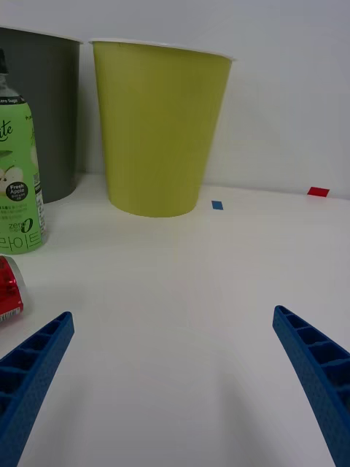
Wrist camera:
will need to grip the light green bin near (160,128), how wide is it
(Unit: mm) Answer in JSON. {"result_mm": 170}
Which has the larger depth value, the green black-capped bottle near (20,182) or the light green bin near (160,128)? Answer in JSON. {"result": "light green bin"}
